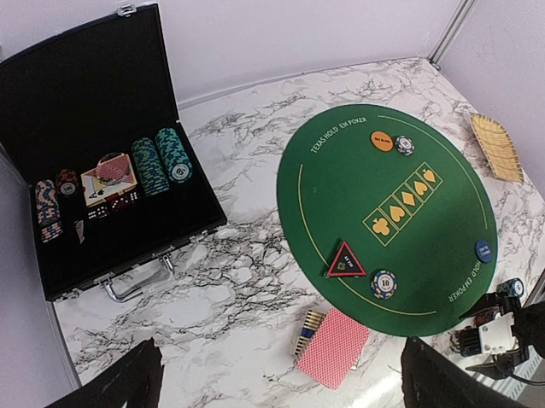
**Does the point at <344, 181> sit beyond the 0.3 m mark from the camera?
a. No b. Yes**
b.

**Tell me how far into the scene the single chip at pixel <383, 284> sits, measured from the camera.
a. 0.656 m b. 0.247 m c. 1.069 m d. 0.402 m**
d.

**Tell me the distance from the camera to the point at <449, 132>.
a. 0.296 m b. 0.610 m**
b.

**the point at <501, 49> further from lens than the point at <266, 196>
a. Yes b. No**
a.

**Compare the depth of the point at <410, 37> and the point at <324, 340>. Which is farther?
a. the point at <410, 37> b. the point at <324, 340>**
a.

**If I'm looking through this camera, how far away is the point at <42, 229>?
a. 0.243 m b. 0.485 m c. 0.343 m**
c.

**Based on this photo, what's the distance between the single chip at pixel <383, 284> and the point at <266, 196>?
a. 0.159 m b. 0.228 m**
b.

